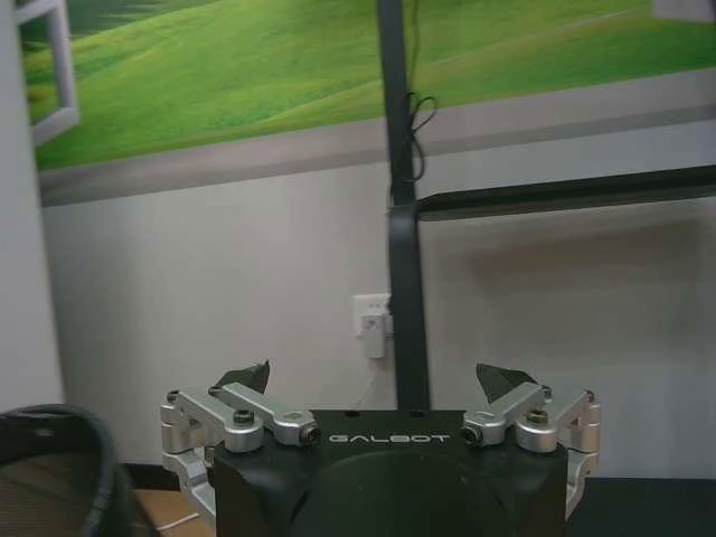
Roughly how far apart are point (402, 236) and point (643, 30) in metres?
0.579

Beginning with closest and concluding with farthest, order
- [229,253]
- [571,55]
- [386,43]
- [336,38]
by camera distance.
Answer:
[386,43]
[571,55]
[336,38]
[229,253]

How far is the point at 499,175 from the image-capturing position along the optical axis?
31.99 inches

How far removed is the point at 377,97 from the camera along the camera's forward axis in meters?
0.850

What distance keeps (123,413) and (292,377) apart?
0.451 meters

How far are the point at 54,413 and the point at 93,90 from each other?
877 mm

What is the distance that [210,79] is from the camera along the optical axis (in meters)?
0.925

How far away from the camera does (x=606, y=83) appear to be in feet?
2.494

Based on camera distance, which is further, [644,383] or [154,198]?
[154,198]

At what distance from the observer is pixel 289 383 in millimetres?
937

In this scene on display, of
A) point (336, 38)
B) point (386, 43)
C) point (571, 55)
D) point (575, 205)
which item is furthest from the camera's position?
point (336, 38)

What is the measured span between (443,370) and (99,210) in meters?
0.855

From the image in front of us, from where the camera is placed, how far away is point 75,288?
3.437 ft

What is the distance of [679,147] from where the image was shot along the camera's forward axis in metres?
0.744

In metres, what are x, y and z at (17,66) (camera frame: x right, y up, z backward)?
(-0.562, 0.343, -0.726)

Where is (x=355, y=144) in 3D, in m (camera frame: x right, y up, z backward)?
(0.004, 0.251, -0.868)

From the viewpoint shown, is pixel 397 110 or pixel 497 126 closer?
pixel 397 110

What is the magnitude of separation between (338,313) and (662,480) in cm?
65.1

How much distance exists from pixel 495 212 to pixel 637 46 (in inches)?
16.77

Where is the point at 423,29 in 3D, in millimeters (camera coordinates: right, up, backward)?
(133, 457, -821)

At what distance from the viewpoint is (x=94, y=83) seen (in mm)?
988

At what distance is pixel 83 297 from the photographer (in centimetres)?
104.4

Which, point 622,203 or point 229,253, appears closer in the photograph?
point 622,203
